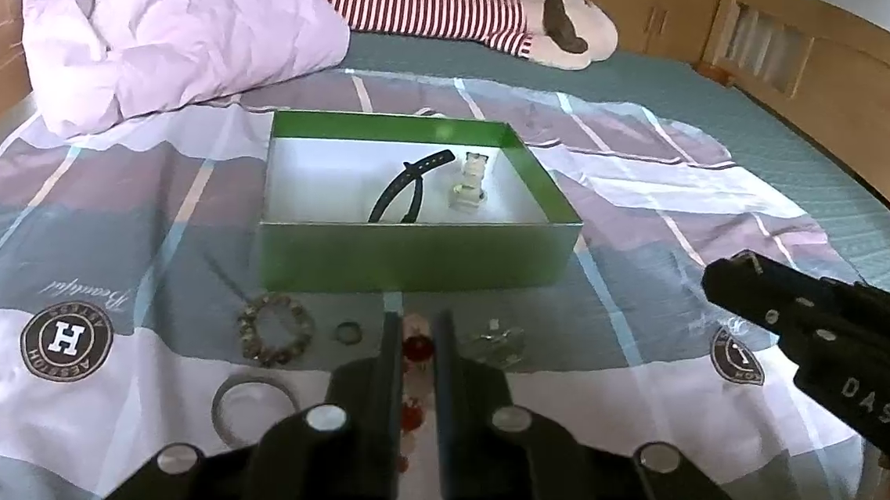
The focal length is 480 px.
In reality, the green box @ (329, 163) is 30.2cm wide.
